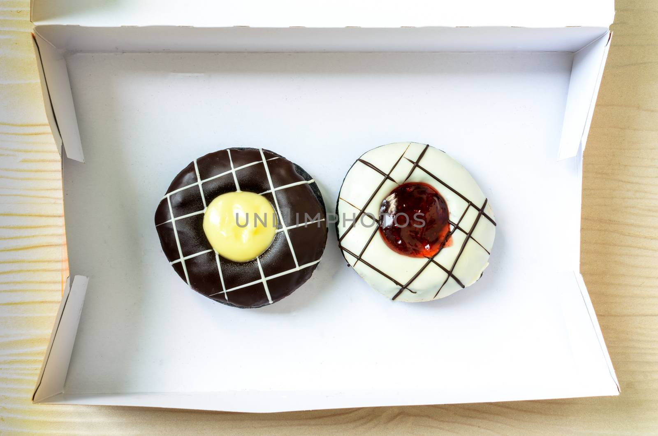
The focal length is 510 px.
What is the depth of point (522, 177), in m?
0.272
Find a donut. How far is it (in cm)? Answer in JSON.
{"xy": [242, 240], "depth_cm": 24.2}
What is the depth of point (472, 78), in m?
0.269
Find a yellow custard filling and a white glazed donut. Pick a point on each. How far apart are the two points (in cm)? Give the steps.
Yellow custard filling: at (240, 225), depth ~ 24.2 cm
White glazed donut: at (395, 263), depth ~ 24.8 cm
Offset across the image ~ 7.7 cm
Depth offset = 24.8 - 24.2 = 0.6 cm
Straight-line distance = sqrt(offset across the image**2 + depth offset**2) = sqrt(7.7**2 + 0.6**2) = 7.7 cm
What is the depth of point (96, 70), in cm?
25.8
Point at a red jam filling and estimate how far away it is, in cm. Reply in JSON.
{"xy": [414, 220], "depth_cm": 24.9}
